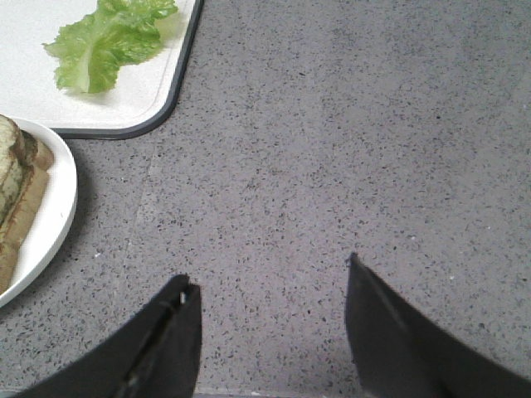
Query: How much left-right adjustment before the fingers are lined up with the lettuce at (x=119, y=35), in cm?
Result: Left: 14.4 cm.
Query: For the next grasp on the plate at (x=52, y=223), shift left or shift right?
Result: Left.
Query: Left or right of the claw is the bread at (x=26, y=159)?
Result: Left.
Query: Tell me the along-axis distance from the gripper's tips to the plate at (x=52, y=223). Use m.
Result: Approximately 0.174 m.
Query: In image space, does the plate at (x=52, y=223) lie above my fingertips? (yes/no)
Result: Yes.
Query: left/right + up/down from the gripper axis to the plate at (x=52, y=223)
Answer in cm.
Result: Left: 15.8 cm, down: 5.8 cm.
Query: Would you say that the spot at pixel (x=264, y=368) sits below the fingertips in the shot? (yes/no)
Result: Yes.
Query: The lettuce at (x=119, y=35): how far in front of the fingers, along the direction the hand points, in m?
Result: Approximately 0.326 m.
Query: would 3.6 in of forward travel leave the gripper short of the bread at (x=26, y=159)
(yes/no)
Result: Yes.
